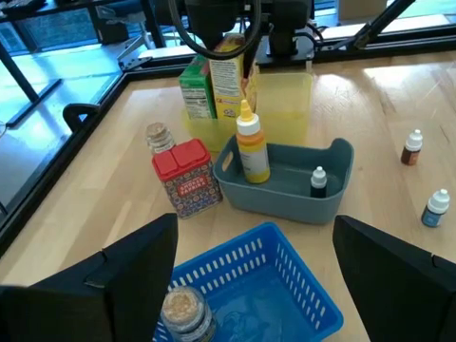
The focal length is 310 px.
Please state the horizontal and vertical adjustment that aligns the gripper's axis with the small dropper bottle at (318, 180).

right 3.8 inches, then down 2.9 inches

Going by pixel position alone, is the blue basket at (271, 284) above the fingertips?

no

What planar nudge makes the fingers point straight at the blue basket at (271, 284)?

right 1.4 inches, then down 6.2 inches

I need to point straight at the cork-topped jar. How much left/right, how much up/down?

left 1.8 inches, then down 5.5 inches

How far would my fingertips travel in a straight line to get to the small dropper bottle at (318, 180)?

10.5 inches

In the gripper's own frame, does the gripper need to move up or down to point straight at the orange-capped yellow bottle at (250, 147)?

down

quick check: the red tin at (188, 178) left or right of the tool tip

left

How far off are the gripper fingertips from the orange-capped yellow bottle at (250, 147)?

10.7 inches

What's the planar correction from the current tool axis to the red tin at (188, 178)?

left 2.2 inches, then down 2.9 inches

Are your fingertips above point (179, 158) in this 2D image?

no

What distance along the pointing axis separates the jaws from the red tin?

9.5 inches

